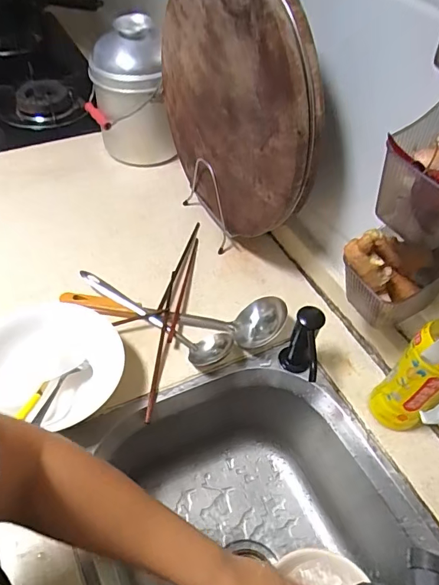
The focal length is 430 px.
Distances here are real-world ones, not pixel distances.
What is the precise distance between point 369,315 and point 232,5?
1.432 feet

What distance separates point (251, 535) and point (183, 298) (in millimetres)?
400

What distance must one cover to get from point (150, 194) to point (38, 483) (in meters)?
0.69

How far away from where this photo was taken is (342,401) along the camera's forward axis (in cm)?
62.3

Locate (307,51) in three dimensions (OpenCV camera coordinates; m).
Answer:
(0.100, -0.277, 0.536)

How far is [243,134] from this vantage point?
2.127 feet

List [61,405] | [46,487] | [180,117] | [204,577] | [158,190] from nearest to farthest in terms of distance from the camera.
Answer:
[46,487], [204,577], [61,405], [180,117], [158,190]

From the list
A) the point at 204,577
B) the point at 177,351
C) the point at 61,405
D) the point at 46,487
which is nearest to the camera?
the point at 46,487

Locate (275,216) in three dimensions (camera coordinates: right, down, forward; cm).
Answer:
(8.0, -10.8, 64.3)

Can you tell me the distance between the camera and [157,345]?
25.37 inches

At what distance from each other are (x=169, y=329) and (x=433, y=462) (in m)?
0.41

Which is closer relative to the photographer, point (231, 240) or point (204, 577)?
point (204, 577)

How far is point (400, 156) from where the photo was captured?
432 millimetres

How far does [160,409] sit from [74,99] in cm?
85.1

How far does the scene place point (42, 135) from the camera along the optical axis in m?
1.05

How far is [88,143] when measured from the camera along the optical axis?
40.32 inches

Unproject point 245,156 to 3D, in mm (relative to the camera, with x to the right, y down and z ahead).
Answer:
(37, -199, 668)

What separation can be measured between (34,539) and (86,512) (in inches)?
6.91

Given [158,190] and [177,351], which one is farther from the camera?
[158,190]

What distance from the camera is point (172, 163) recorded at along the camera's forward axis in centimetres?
98.9

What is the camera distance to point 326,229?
31.72 inches

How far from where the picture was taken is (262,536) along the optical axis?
67.3cm
